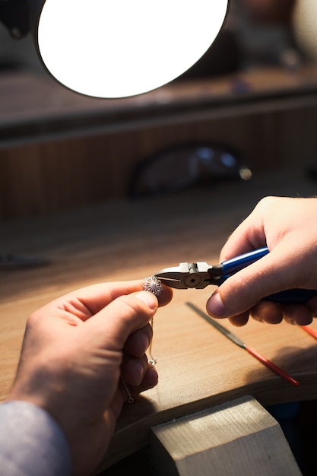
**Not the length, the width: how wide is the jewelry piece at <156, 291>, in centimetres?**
1.2 cm

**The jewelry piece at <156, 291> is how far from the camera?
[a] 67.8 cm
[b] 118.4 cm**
[a] 67.8 cm

